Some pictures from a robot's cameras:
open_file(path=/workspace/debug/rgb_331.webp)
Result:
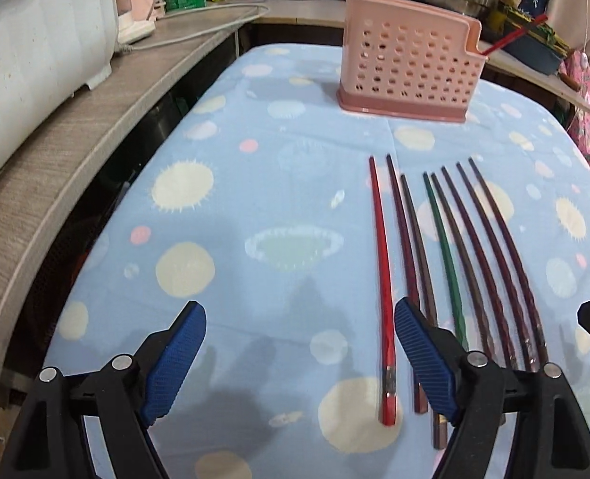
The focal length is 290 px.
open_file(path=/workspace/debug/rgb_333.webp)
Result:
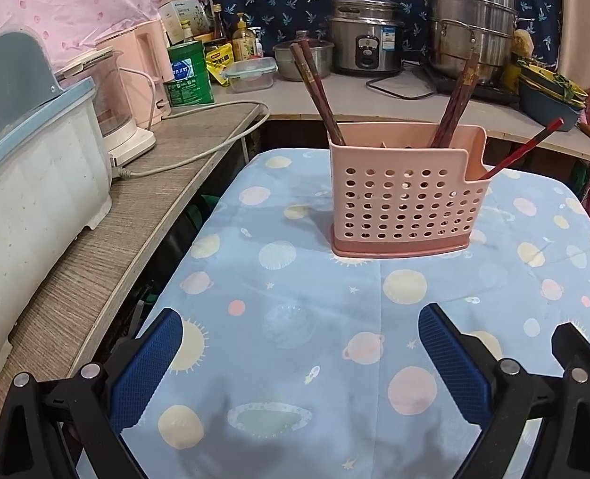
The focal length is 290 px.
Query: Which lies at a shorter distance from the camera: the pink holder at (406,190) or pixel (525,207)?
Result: the pink holder at (406,190)
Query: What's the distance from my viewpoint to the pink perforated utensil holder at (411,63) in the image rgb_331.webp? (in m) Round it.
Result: 0.27 m
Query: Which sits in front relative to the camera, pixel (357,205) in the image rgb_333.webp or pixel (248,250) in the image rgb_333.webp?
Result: pixel (357,205) in the image rgb_333.webp
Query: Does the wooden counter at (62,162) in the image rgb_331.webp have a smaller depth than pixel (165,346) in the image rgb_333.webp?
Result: nope
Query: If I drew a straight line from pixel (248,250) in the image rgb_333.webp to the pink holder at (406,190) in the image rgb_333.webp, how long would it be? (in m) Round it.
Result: 0.21 m
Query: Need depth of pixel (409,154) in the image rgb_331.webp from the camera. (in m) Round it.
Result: 0.28 m
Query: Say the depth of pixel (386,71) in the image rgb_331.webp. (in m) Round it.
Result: 0.28 m
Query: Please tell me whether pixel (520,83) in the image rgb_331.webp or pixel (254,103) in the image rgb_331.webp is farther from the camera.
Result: pixel (520,83) in the image rgb_331.webp
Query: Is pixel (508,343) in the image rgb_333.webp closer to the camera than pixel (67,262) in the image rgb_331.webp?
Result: yep
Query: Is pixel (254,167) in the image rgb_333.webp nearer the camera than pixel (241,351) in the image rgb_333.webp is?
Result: nope
